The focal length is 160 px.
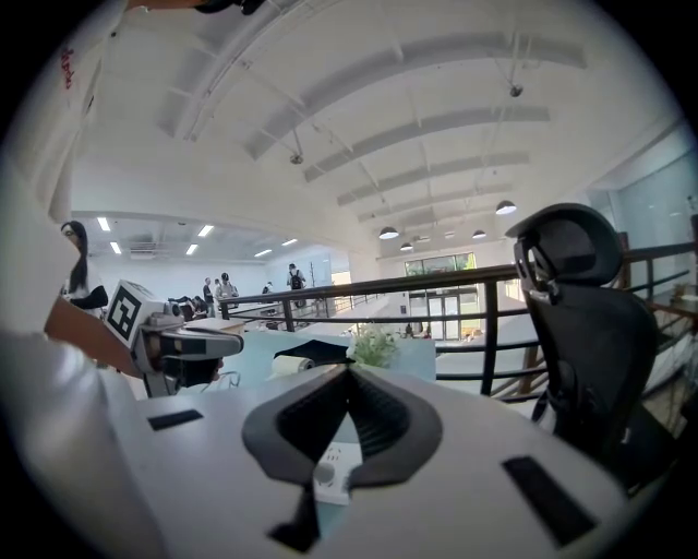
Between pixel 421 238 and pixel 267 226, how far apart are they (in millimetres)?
5139

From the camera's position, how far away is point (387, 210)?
5.188 m

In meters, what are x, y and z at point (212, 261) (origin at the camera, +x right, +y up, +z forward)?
(-4.777, 0.665, 4.652)

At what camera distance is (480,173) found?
3249 millimetres

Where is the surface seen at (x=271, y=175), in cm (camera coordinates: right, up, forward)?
(-174.8, 229.4, 301.8)

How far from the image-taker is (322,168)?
330.8 cm

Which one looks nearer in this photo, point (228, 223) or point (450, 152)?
point (228, 223)

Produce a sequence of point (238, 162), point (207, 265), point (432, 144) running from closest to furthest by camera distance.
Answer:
point (238, 162), point (432, 144), point (207, 265)

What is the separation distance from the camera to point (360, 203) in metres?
4.824

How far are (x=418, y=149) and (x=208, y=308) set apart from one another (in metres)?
6.834

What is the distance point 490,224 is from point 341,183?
529.4 centimetres

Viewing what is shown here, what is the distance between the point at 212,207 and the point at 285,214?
1.599 metres

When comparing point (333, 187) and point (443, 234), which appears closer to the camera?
point (333, 187)

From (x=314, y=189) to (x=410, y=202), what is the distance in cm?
305.1

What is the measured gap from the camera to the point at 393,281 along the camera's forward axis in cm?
88.4

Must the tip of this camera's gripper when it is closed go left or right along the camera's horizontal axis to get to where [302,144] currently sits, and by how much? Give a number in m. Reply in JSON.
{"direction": "left", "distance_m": 0.917}

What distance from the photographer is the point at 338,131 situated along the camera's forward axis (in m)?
2.414

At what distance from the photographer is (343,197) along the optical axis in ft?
15.317

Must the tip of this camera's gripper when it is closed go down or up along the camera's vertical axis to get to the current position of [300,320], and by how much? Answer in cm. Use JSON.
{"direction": "down", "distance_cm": 27.2}

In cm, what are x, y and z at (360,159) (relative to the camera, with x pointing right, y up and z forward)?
(19.8, 269.2, 319.1)

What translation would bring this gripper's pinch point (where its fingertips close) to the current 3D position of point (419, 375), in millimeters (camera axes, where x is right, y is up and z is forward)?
(194, -206, 294)

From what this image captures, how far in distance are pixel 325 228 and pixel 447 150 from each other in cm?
373.3

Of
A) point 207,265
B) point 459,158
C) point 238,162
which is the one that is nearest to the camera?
point 238,162

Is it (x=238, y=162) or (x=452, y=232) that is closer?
(x=238, y=162)

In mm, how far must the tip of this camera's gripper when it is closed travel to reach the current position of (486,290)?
881

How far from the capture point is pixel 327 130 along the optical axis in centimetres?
234.7

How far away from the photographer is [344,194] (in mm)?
4584
